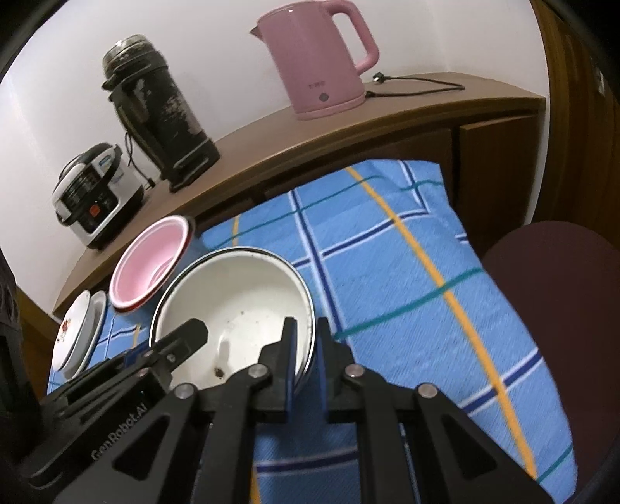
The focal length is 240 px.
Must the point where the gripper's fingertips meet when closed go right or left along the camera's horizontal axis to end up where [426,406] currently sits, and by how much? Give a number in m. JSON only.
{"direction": "right", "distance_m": 0.038}

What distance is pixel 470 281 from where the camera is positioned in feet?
0.453

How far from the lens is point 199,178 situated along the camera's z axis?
366 millimetres

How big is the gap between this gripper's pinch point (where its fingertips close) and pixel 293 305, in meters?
0.022

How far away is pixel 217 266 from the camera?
0.521 ft

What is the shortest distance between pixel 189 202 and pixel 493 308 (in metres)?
0.368

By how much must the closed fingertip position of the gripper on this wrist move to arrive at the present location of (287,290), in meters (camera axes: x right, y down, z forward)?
(-0.010, -0.021, 0.019)

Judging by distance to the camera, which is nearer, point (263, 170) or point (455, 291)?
point (455, 291)

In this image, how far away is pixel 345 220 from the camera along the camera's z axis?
0.223m

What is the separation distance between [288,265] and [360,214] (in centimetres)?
11.5

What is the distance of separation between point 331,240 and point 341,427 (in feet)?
0.504

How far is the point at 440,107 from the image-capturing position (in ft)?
0.843

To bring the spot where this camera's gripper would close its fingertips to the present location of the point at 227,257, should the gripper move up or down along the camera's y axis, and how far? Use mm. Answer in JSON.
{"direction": "up", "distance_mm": 42}

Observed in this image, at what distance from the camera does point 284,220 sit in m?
0.258

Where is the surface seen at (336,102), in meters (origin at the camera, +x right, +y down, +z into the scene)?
(0.058, -0.273, 0.329)

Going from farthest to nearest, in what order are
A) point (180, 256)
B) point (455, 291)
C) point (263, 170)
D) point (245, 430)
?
point (263, 170)
point (180, 256)
point (455, 291)
point (245, 430)

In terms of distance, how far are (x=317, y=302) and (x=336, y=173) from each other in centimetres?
18.8

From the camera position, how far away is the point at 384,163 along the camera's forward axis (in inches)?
10.90

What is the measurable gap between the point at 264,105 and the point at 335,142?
413 mm

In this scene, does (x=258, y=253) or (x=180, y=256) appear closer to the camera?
(x=258, y=253)

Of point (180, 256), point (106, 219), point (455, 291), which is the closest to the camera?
point (455, 291)

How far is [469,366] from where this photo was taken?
10.7 cm

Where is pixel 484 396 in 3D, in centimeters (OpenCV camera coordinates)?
(10.5, 7.5, 9.1)

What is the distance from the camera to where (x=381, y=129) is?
0.912 feet

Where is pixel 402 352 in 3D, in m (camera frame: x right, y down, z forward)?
(0.062, 0.053, 0.131)

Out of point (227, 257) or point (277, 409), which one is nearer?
point (277, 409)

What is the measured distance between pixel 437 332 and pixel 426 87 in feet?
1.605
